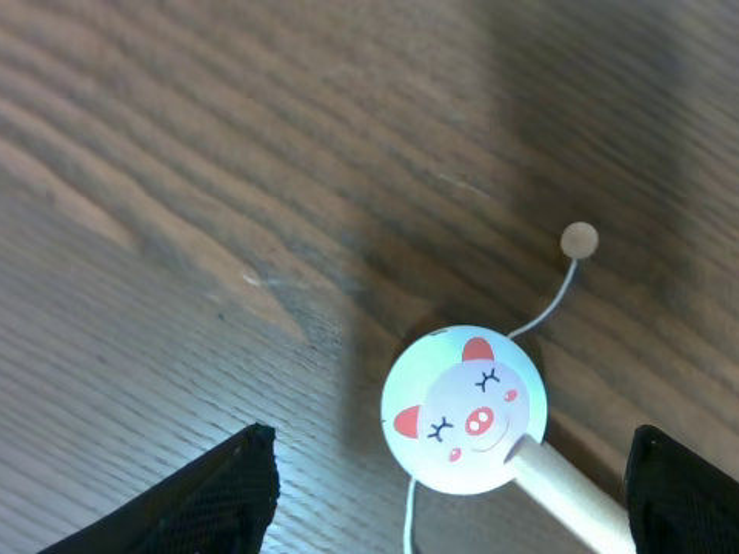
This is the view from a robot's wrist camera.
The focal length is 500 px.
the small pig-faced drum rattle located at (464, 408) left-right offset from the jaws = right by 7mm
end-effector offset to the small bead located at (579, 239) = right by 46mm, up by 10mm and forward by 85mm
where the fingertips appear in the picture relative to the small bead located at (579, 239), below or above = below
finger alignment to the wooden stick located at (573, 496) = right by 40mm and down by 54mm
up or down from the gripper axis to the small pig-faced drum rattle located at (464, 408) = down
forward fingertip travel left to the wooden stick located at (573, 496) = 36mm
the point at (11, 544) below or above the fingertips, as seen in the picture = below
